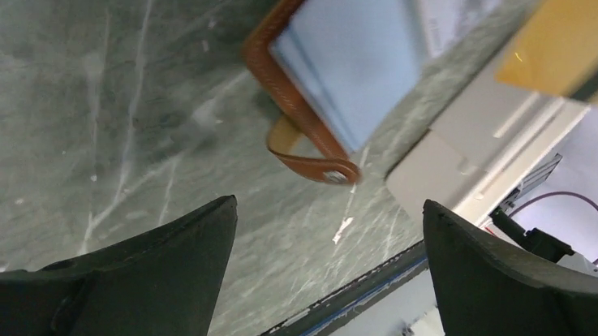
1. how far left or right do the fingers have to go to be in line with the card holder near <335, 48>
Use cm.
0.2 to the right
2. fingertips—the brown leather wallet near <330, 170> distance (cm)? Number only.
1.5
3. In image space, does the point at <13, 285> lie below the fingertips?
yes
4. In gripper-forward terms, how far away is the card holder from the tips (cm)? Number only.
5.4
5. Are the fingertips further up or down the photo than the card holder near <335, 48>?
down
